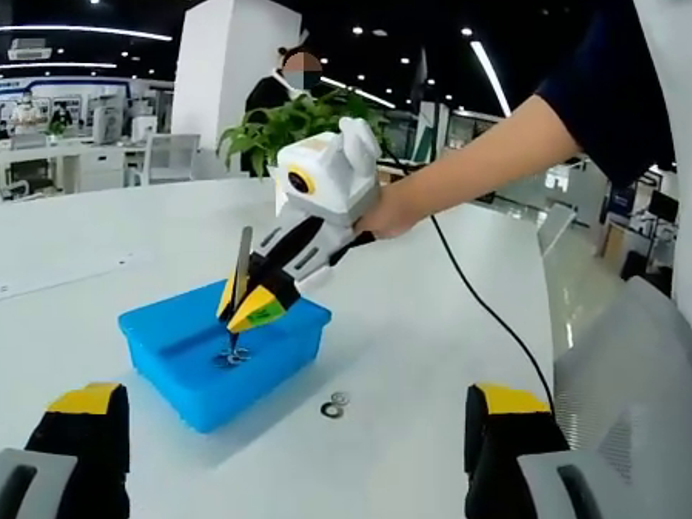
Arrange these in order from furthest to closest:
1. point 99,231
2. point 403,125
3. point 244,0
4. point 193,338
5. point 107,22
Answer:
1. point 403,125
2. point 107,22
3. point 244,0
4. point 99,231
5. point 193,338

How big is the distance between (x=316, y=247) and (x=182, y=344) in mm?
166

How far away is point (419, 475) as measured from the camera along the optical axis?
20.3 centimetres

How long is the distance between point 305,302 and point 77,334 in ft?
0.814

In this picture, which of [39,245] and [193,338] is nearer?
[193,338]

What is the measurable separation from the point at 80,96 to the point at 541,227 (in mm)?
6626

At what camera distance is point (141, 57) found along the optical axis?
4185 mm

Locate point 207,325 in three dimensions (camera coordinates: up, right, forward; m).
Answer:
(-0.072, -0.145, 0.318)

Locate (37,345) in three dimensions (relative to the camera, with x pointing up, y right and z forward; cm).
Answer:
(-9.4, -29.8, 20.5)

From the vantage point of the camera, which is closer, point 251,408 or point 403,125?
point 251,408

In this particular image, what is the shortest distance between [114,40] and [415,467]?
20.264 feet

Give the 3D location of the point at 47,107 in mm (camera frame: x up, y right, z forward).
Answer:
(2639, -5052, 3335)

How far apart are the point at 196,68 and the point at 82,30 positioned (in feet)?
8.666

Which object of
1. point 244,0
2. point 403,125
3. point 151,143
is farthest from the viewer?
point 403,125

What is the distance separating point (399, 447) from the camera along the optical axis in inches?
9.03

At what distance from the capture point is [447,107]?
5203mm

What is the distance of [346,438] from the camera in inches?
9.08

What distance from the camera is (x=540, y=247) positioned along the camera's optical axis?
1044 millimetres

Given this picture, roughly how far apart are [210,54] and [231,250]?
3.284m

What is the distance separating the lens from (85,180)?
1.827m

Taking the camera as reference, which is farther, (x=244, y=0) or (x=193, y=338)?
(x=244, y=0)

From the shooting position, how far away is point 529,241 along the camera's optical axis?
1.105 metres

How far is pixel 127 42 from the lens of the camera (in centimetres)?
355.6
